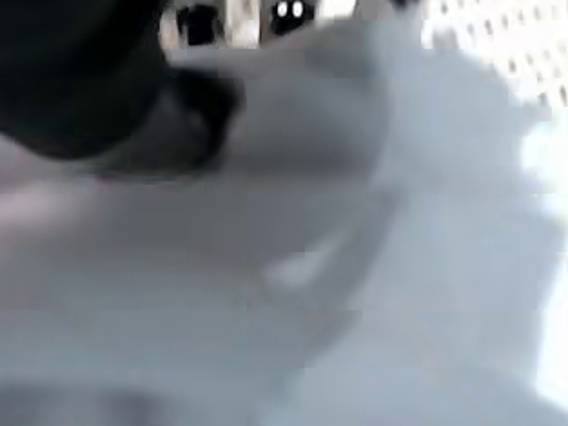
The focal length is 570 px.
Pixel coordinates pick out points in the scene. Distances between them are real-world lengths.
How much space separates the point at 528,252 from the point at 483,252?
12 millimetres

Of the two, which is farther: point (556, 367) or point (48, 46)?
point (556, 367)

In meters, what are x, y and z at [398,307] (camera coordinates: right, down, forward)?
(0.024, 0.020, 0.128)

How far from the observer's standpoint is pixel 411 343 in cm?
12.7

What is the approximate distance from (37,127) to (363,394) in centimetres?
8.2

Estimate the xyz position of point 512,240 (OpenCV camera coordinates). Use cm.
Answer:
(5.2, 0.6, 14.0)

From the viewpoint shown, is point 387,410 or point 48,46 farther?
point 387,410

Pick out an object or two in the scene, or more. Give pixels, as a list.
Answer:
- cloth (265, 329)

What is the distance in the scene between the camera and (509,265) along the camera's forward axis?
137mm

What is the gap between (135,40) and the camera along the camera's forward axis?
0.075m

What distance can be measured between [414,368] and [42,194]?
0.295 ft

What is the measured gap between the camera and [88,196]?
126mm

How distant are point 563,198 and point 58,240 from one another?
12.3 cm

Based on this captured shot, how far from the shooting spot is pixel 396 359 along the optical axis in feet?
0.406

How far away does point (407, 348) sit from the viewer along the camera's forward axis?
12.6cm

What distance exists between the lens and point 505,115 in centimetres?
15.1

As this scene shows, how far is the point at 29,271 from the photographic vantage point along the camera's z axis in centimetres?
12.1

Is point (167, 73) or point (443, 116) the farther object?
point (443, 116)
